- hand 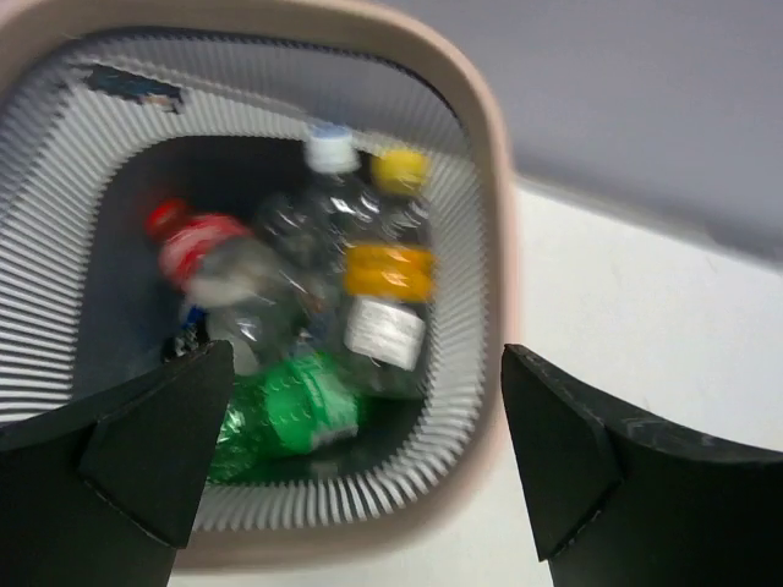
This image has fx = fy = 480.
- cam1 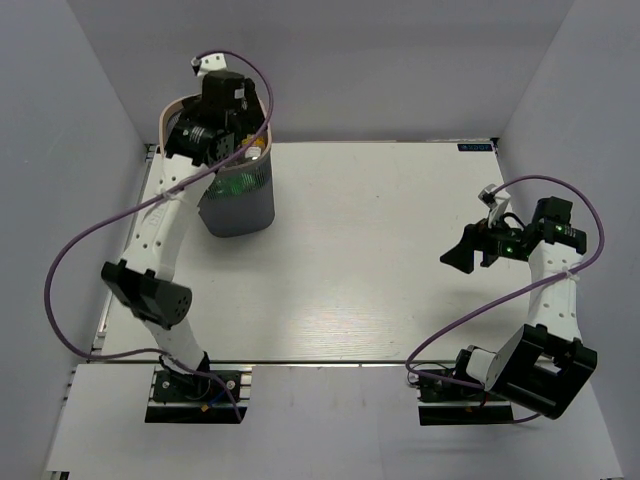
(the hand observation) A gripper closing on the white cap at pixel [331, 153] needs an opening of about 0.032 m.
